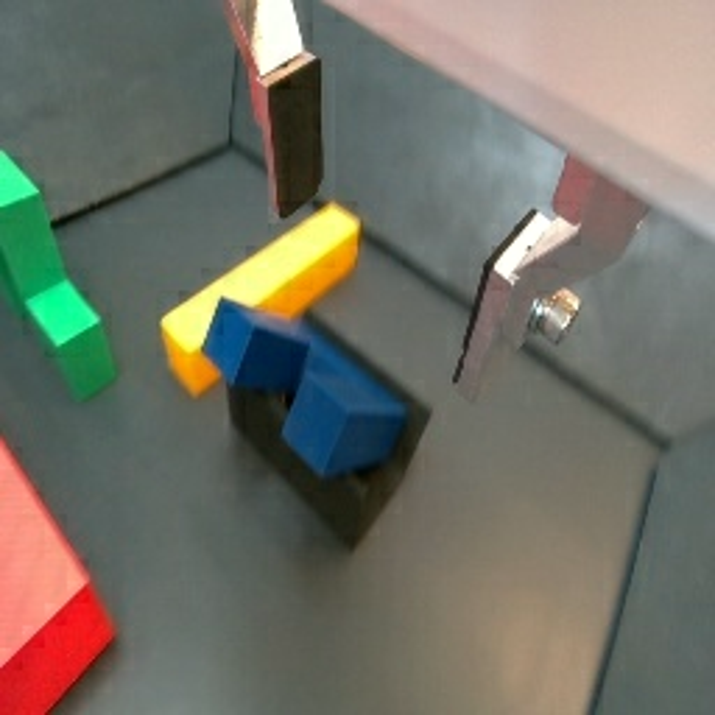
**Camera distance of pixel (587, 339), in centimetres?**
38.8 centimetres

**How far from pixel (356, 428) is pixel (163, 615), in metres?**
0.137 metres

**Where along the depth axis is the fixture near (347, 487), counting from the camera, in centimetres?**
25.4 centimetres

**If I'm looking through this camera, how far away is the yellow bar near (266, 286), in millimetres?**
364 millimetres

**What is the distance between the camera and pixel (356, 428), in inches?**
9.4 inches

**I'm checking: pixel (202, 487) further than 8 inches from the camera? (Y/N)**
Y

